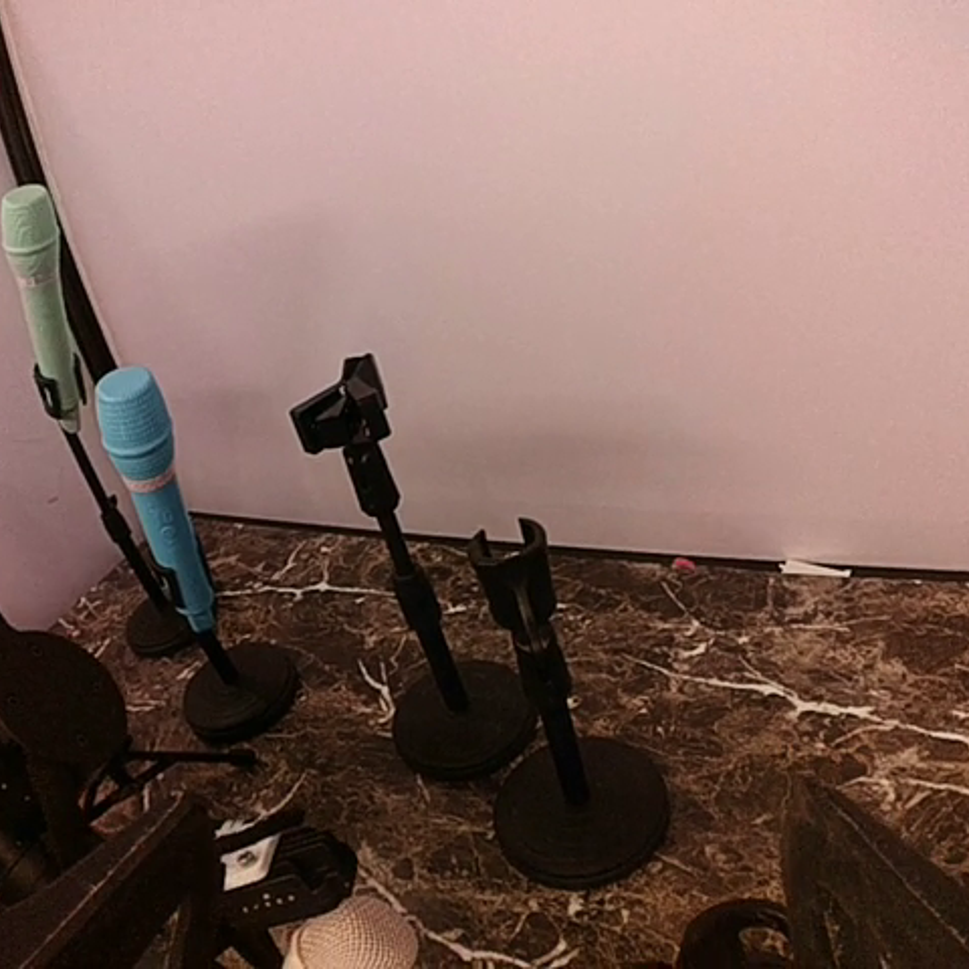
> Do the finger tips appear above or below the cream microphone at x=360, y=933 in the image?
Above.
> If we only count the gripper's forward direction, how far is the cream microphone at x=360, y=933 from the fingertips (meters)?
0.076 m.
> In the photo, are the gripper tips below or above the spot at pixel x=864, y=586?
Below.
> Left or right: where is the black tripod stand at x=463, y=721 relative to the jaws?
Left.
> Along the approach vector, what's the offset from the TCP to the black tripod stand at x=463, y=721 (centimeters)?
29.9 cm.
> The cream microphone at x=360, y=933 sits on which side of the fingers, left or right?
Left.
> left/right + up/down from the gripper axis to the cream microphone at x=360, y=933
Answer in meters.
Left 0.059 m and down 0.184 m.
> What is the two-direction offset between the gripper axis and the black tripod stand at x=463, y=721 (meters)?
Left 0.028 m and down 0.274 m.
